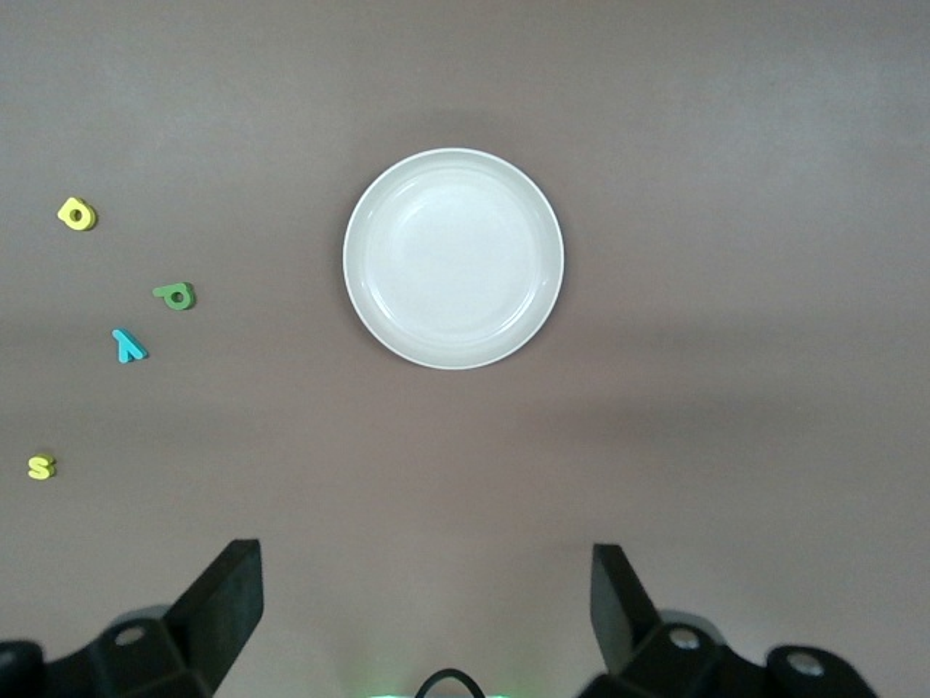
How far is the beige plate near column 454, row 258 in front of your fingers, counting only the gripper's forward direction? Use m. 0.375
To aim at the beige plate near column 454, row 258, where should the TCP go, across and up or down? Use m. 0.001 to the right / 0.104 up
